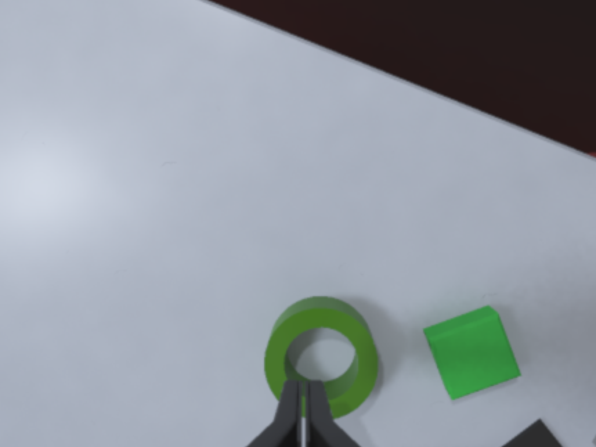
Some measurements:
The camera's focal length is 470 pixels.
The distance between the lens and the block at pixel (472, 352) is 0.206 m.
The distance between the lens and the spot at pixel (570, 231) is 0.213 m.
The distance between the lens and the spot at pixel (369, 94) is 0.210 m.
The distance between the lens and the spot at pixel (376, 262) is 0.219 m.
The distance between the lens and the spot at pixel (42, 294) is 0.229 m.
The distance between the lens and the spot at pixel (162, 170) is 0.219 m.
